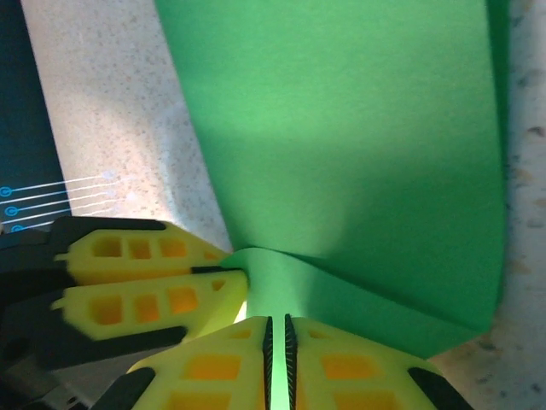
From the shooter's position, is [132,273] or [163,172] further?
[163,172]

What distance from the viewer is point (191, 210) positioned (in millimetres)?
169

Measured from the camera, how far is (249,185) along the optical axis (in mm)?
119

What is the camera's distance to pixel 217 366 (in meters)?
0.071

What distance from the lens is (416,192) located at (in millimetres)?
68

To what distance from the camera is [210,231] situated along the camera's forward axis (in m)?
0.158

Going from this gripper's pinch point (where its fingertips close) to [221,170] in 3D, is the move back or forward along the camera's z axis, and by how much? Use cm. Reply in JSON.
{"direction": "forward", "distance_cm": 4.0}

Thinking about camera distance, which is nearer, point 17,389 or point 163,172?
point 17,389

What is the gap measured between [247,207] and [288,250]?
25 millimetres

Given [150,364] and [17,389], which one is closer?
[150,364]

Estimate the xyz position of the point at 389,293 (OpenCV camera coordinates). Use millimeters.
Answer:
(28, 21, 81)

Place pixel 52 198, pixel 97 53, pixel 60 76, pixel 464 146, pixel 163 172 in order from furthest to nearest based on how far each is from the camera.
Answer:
1. pixel 52 198
2. pixel 60 76
3. pixel 97 53
4. pixel 163 172
5. pixel 464 146

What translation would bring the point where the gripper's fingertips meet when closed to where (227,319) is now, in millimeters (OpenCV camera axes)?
(-19, 7, 31)

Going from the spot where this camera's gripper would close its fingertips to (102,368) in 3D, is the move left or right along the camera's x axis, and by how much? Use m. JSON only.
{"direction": "left", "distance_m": 0.049}

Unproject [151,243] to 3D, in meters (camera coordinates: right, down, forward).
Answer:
(-0.047, 0.014, 0.127)

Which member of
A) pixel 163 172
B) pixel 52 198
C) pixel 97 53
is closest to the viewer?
pixel 163 172

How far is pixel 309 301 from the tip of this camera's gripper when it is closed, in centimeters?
1.6

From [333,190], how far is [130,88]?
0.164 meters

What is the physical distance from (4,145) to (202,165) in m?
0.583

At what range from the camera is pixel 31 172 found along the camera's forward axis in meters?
0.582

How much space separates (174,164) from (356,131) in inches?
4.67

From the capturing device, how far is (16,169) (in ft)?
1.864

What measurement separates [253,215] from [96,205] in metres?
0.329

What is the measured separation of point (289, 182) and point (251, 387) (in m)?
0.059

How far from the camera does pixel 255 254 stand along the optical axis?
126mm

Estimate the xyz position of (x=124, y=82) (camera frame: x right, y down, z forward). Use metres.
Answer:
(-0.092, -0.078, 0.205)

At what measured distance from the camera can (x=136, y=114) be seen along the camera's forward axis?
7.90 inches
